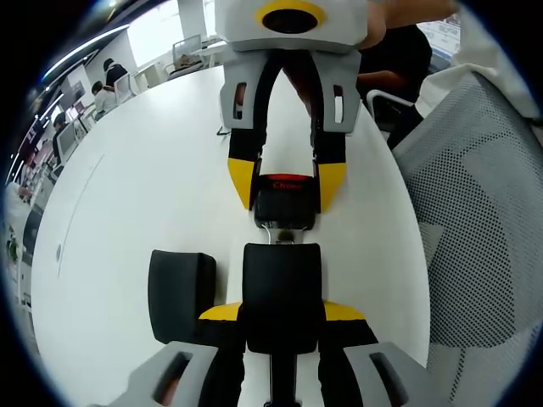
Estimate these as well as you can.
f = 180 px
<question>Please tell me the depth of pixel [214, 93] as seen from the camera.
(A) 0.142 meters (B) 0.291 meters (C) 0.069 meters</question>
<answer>B</answer>
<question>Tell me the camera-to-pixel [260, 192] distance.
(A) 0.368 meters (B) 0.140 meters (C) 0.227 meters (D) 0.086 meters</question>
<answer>B</answer>
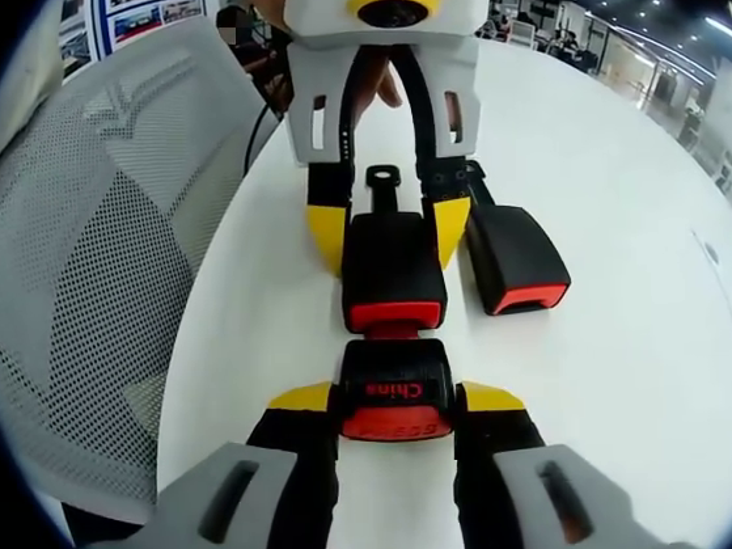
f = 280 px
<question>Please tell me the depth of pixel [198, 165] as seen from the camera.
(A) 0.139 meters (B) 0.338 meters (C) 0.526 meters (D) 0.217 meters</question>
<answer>D</answer>
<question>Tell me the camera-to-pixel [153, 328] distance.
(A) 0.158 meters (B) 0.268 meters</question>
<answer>A</answer>
